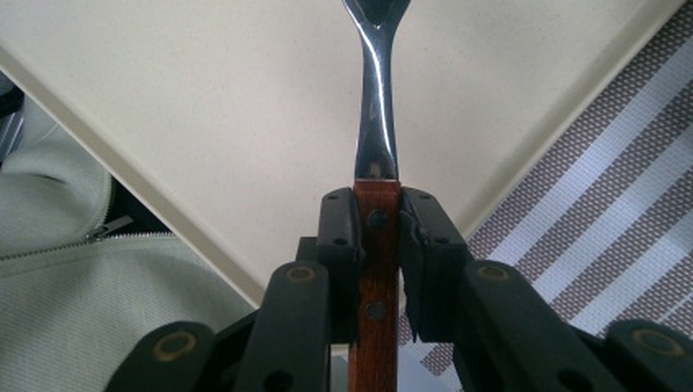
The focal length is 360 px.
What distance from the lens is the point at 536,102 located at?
0.503 ft

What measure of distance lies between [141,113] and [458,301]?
0.212 m

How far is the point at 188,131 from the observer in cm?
20.4

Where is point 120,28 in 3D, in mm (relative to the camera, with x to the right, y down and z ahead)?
(-133, -99, 208)

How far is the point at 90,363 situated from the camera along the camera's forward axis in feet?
0.702

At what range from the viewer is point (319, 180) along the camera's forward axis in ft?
0.609

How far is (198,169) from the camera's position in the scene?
20.5 cm

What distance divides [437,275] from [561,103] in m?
0.117

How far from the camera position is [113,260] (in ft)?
0.819

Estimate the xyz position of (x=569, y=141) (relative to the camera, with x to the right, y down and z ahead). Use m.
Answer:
(0.097, -0.024, 0.154)

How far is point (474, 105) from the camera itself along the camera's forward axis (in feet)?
0.529

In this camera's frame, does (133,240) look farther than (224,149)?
Yes

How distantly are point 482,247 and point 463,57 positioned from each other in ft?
0.289

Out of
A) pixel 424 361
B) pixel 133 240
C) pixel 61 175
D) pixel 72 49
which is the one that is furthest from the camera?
pixel 61 175

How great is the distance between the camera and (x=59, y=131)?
311mm

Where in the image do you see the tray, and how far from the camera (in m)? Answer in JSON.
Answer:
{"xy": [205, 98], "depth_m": 0.198}

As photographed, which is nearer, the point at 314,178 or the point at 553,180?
the point at 553,180

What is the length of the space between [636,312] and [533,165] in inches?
3.06
